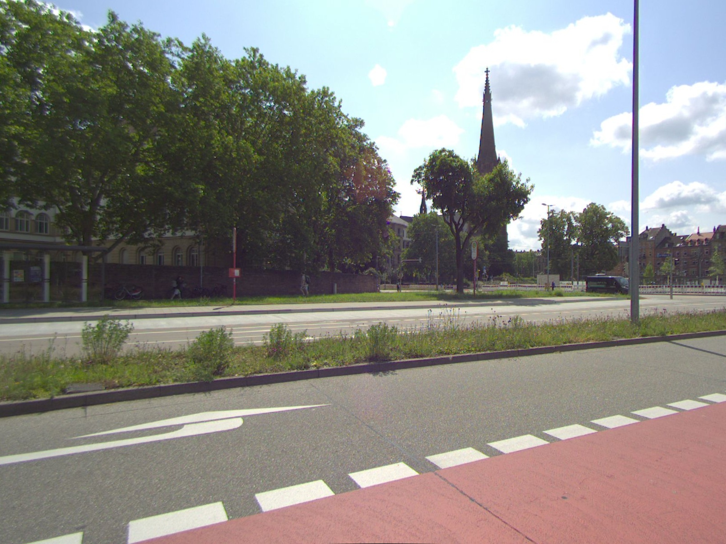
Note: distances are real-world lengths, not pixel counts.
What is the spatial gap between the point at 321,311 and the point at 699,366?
14.3 m

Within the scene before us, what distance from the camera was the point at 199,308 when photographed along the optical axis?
18.4 m

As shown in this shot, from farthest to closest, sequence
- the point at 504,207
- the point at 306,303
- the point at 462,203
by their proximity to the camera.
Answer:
the point at 462,203, the point at 504,207, the point at 306,303

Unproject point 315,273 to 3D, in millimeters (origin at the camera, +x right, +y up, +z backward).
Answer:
(-4410, -111, -42086)

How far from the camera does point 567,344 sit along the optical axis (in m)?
8.87

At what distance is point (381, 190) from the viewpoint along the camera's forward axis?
1790 inches

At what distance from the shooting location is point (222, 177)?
2963 cm

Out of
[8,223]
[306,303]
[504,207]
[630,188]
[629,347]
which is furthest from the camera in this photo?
[8,223]

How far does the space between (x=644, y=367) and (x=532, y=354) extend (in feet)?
5.78

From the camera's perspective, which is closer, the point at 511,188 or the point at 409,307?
the point at 409,307

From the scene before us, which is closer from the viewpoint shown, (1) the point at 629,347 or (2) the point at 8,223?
(1) the point at 629,347

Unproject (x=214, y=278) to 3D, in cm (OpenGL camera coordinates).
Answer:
(-1151, -48, -3548)

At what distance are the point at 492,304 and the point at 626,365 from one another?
16492 mm

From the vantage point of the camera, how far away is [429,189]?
34161 millimetres

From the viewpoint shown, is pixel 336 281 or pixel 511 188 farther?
pixel 336 281

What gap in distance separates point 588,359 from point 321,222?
43434 millimetres

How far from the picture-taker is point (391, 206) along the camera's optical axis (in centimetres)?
4617

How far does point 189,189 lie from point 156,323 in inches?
525

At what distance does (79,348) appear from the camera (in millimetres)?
6632

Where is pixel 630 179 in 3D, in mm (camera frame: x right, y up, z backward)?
(7281, 2421, -11816)

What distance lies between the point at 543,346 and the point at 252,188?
27.0 m

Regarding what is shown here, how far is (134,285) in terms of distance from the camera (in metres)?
30.2

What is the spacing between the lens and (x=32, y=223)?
59114mm
